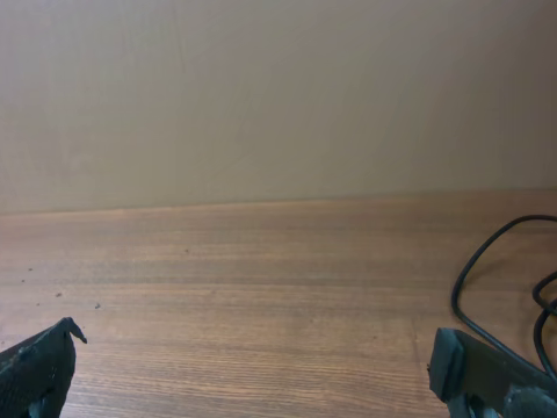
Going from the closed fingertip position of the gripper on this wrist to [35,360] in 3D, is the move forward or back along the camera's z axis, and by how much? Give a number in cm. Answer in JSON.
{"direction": "back", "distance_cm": 1.9}

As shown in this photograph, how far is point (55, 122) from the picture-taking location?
636mm

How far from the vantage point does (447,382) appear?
0.093m

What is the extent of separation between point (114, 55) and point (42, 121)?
19.2 cm

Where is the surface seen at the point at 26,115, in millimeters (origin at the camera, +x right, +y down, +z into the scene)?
(-446, -165, 636)

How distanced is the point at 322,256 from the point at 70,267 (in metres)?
0.351

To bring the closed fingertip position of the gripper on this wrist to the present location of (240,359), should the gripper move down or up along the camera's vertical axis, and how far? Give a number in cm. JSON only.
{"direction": "down", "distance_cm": 10.1}

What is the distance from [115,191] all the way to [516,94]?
661mm

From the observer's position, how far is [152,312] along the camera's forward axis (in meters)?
0.409

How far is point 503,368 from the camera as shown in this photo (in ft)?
0.243

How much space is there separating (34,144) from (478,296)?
0.731m

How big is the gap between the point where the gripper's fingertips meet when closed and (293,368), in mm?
251

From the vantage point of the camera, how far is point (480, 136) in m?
0.565

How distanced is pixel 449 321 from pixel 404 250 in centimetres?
12.5

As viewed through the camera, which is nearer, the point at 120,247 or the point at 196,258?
the point at 196,258

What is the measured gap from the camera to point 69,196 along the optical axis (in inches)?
27.53

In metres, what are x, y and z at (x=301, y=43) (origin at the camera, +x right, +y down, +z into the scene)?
(0.032, -0.237, 0.539)

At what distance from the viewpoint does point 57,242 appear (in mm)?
592

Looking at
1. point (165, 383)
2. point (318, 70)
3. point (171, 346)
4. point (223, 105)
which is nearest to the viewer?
point (165, 383)

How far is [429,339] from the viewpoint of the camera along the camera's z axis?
33.8 centimetres

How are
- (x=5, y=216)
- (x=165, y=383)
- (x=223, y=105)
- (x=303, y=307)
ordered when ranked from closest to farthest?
(x=165, y=383) → (x=303, y=307) → (x=223, y=105) → (x=5, y=216)

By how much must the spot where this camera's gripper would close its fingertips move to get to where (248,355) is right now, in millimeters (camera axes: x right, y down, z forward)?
(-22, 99, 246)

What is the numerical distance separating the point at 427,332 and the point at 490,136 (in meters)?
0.354

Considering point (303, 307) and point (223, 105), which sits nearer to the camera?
point (303, 307)

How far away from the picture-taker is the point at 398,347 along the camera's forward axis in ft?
1.093

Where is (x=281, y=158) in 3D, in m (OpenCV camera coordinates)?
(0.004, -0.082, 0.617)

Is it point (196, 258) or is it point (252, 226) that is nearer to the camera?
point (196, 258)
